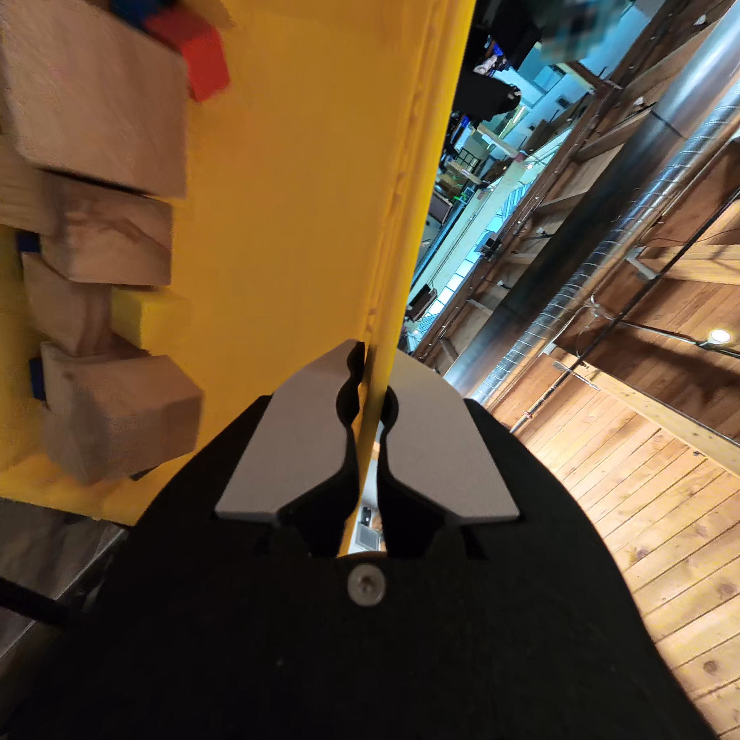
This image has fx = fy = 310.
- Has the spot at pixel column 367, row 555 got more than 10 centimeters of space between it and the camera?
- nope
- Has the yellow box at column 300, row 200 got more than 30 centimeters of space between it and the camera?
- nope
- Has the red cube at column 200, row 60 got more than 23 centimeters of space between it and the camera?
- nope
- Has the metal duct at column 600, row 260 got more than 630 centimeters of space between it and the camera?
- nope
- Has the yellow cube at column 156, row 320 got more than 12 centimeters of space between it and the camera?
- yep
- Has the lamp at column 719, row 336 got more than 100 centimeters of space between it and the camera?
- yep
